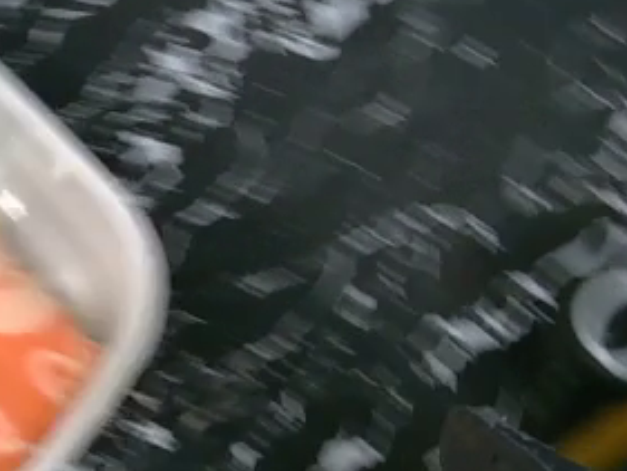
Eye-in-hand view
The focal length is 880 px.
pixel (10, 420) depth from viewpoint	37.2cm.
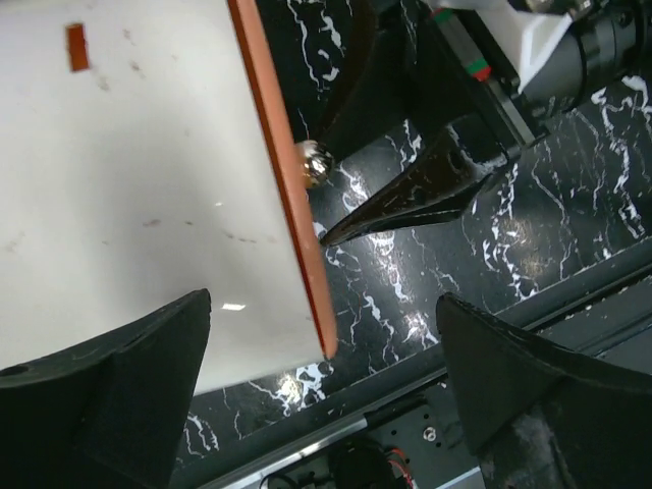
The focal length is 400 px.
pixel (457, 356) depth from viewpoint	12.5cm.
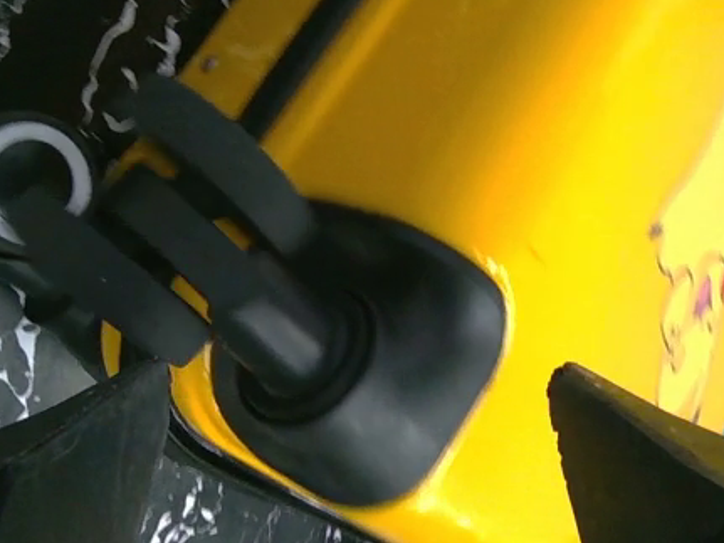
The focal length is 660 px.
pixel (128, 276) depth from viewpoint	16.1cm.
